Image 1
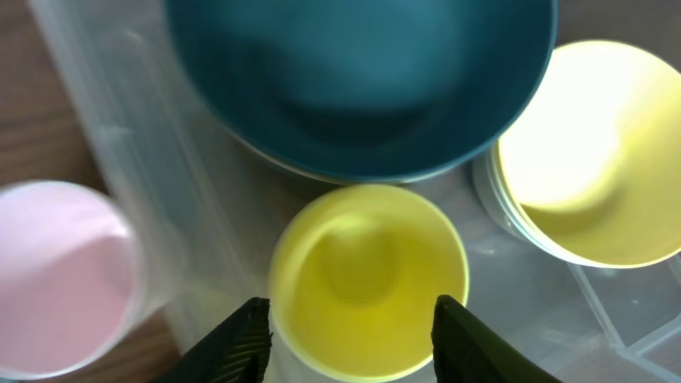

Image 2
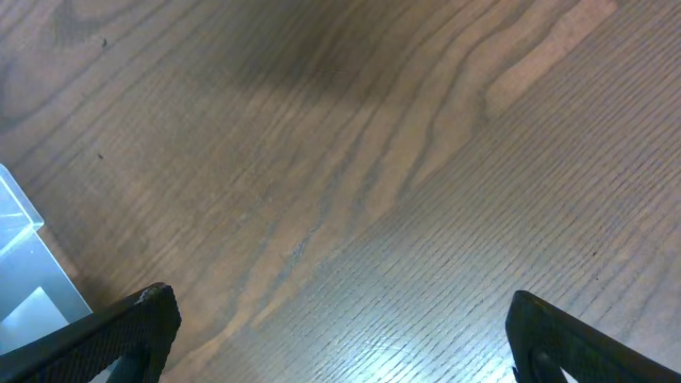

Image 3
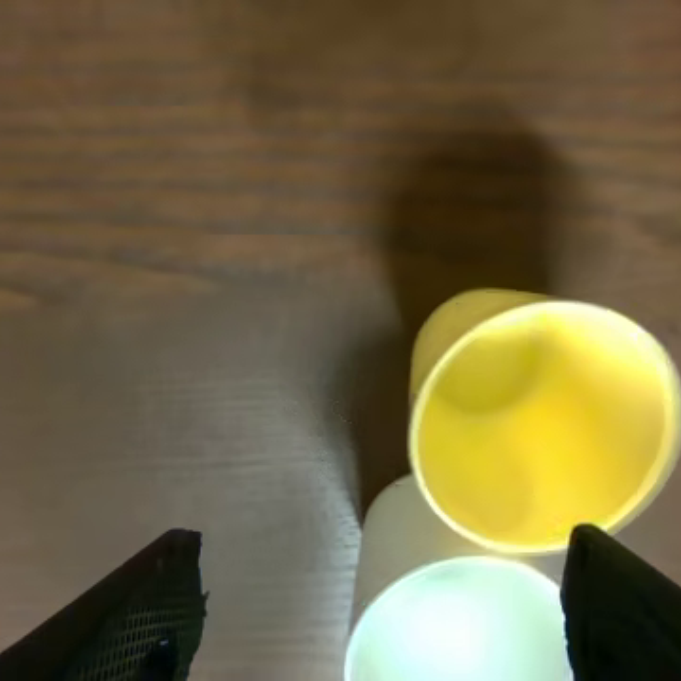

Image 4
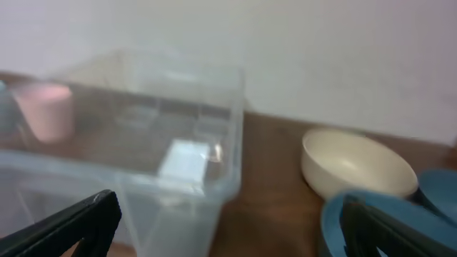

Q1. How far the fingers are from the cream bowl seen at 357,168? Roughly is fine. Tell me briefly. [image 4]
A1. From the fingertips, the distance to the cream bowl seen at 357,168 comes to 42 cm.

